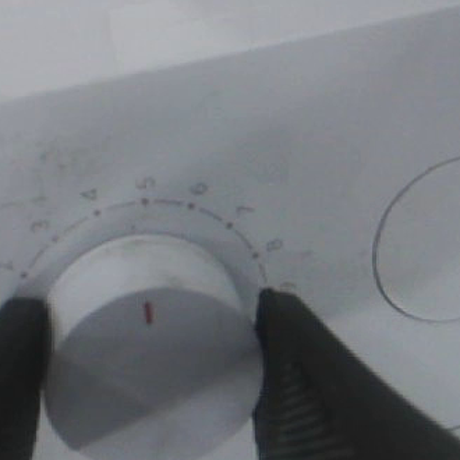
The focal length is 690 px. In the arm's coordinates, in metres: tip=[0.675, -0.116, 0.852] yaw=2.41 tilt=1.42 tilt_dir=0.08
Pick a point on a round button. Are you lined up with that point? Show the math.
Round button: pixel (456, 240)
Spot straight below the gripper: (147, 350)
Gap right in the picture ≈ -0.008 m (measured in the arm's xy plane; from this camera angle, the point appears right of the landing spot)
Gap up in the picture ≈ -0.006 m (measured in the arm's xy plane; from this camera angle, the point appears above the landing spot)
Picture right, in the arm's axes = (cos(yaw), sin(yaw)) = (cos(2.41), sin(2.41)) = (-0.744, 0.668)
Picture up, in the arm's axes = (-sin(yaw), cos(yaw)) = (-0.668, -0.744)
Move = gap right * picture right + gap up * picture up = -0.008 * (-0.744, 0.668) + (-0.006) * (-0.668, -0.744) = (0.010, -0.001) m
Goal = tip + move = (0.675, -0.116) + (0.010, -0.001) = (0.685, -0.117) m
Length of the move = sqrt(0.010^2 + (-0.001)^2) = 0.010 m
Lined up (within 0.02 m)? 0.010 < 0.02, so yes
